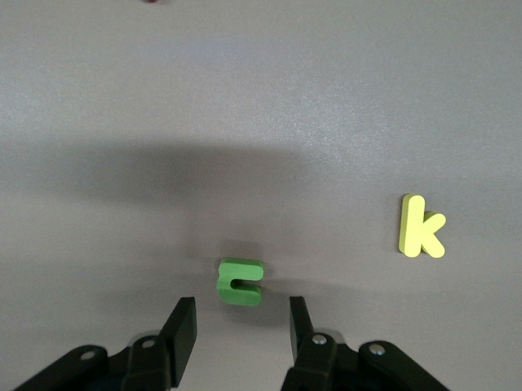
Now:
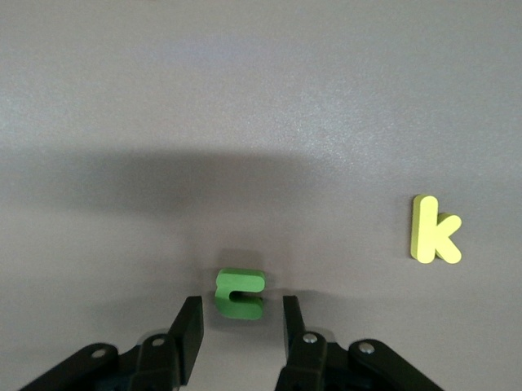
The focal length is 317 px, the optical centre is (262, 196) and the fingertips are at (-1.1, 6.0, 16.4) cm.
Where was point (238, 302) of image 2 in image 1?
[238, 290]
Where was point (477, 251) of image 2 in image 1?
[460, 247]
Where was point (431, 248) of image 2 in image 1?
[418, 244]
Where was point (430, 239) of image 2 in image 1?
[416, 235]
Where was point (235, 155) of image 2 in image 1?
[238, 153]
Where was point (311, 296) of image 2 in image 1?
[305, 285]
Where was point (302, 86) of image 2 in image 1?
[302, 90]
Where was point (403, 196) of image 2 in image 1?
[393, 195]
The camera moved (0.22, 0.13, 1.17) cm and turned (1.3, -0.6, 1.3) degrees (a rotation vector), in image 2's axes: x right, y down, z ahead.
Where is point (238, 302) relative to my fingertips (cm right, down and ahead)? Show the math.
Same point in image 1: (238, 290)
Lens distortion: small
Corrected for the turn = (238, 290) rotated by (-1.3, 0.6, -1.3) degrees = (243, 298)
Disparity in x = 243 − 238 = 5 px, too small to triangulate
Depth ≈ 15.5 cm
Right of the camera = (x − centre x) × depth / focal length = (238 − 262) × 15.5 / 317 = -1.2 cm
Down from the camera = (y − centre y) × depth / focal length = (302 − 196) × 15.5 / 317 = 5.2 cm
From the fingertips = (right, down, depth) − fingertips = (-1.2, 5.2, 15.5) − (-1.1, 6.0, 16.4) = (-0.1, -0.8, -0.9) cm
Between the fingers? yes
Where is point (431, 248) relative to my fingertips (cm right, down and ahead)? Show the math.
Same point in image 1: (418, 244)
Lens distortion: small
Corrected for the turn = (418, 244) rotated by (-1.3, 0.6, -1.3) degrees = (424, 248)
Disparity in x = 424 − 431 = -7 px, too small to triangulate
Depth ≈ 15.1 cm
Right of the camera ≈ 8.2 cm
Down from the camera ≈ 2.5 cm
From the fingertips = (right, down, depth) − fingertips = (8.2, 2.5, 15.1) − (-1.1, 6.0, 16.4) = (9.3, -3.5, -1.3) cm
Between the fingers? no
